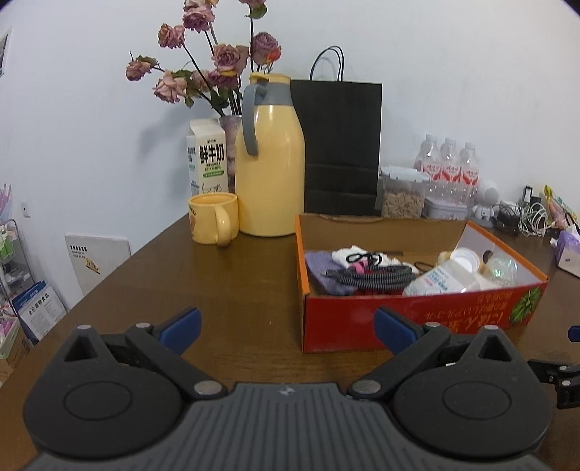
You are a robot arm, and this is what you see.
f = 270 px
- farther from viewpoint the milk carton vs the yellow mug: the milk carton
- the yellow thermos jug width (real): 13.1 centimeters
- the yellow mug breadth: 9.2 centimeters
